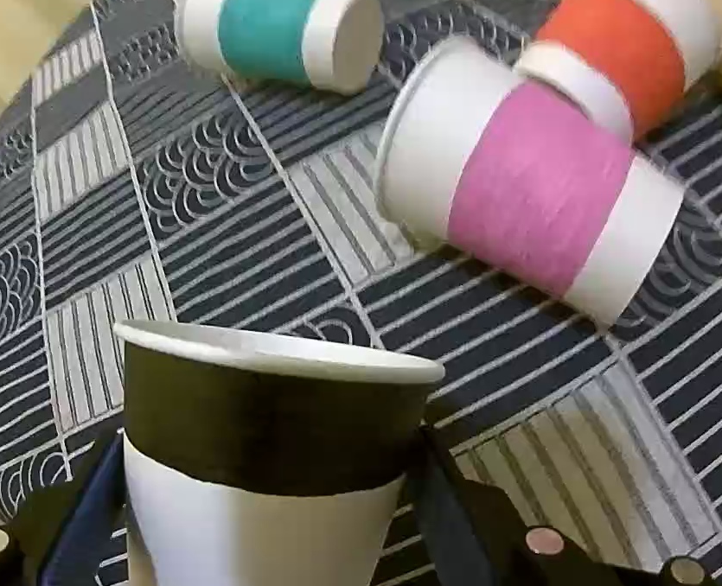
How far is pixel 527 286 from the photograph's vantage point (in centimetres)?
19.6

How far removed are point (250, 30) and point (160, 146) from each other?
3.72 inches

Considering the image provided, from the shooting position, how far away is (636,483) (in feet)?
0.502

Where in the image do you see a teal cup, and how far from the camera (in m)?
(277, 22), 0.228 m

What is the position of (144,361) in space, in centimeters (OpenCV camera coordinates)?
(-3.8, 1.2, 8.8)

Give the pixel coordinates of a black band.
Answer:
(272, 428)

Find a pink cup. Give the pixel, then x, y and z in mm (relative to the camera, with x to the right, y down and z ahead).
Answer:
(528, 190), at (50, -30, 151)

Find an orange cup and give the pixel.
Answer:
(624, 26)

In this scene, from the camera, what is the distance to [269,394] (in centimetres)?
8.3

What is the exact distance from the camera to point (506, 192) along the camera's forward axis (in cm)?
15.3

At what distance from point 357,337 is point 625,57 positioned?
0.151 m

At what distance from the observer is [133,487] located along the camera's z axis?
9.4 centimetres

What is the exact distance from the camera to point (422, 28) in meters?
0.277

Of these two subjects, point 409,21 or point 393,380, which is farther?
point 409,21

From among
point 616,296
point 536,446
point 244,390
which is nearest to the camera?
point 244,390

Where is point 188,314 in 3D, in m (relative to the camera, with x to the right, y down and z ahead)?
(-0.077, 0.009, 0.228)

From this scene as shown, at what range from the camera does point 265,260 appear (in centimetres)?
23.2

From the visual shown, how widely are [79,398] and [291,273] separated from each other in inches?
4.59

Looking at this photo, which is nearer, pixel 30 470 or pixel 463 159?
pixel 463 159

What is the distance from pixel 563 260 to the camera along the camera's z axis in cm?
15.3
